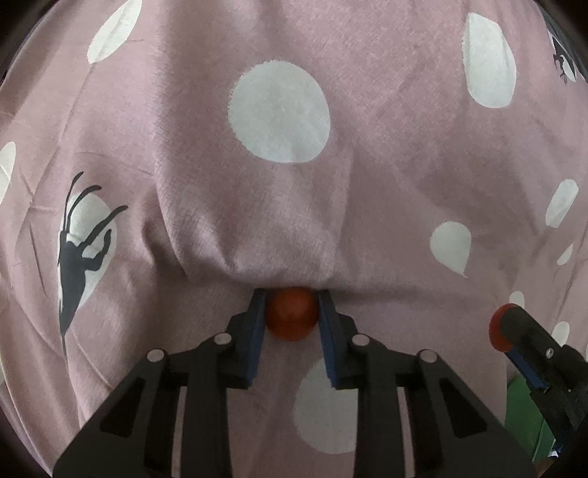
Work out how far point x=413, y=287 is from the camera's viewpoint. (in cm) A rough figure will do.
The range from the camera to point x=413, y=287 is 13 cm.
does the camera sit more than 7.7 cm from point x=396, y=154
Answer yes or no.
yes
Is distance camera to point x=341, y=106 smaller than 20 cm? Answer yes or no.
yes
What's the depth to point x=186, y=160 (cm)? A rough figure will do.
Point x=186, y=160 appears at a camera distance of 9 cm.
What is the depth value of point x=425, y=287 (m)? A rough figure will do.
Seen from the camera, point x=425, y=287 lies at a depth of 0.13 m.
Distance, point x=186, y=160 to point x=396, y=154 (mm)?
Between point x=186, y=160 and point x=396, y=154, the distance is 140 mm.
